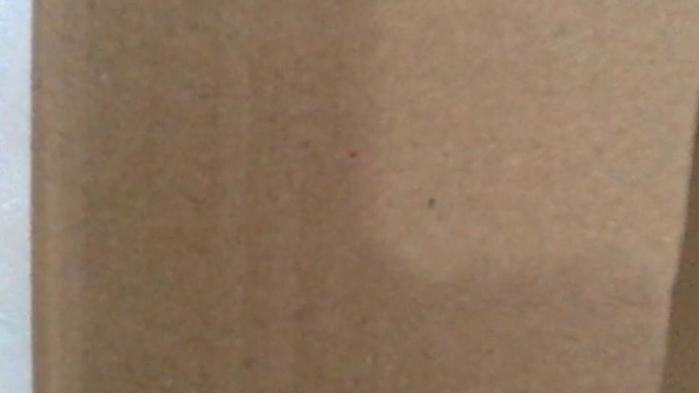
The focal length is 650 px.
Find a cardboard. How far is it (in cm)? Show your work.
Pixel: (367, 103)
Opposite edges: (35, 246), (678, 246)
Span in the image = 678 - 35 = 643 px
True span: about 5.0 cm
Depth = focal length * true span / span in the image = 650 * 5.0 / 643 = 5.1 cm
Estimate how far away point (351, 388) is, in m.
0.05
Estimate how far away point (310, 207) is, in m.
0.05
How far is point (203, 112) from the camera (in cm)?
4.8
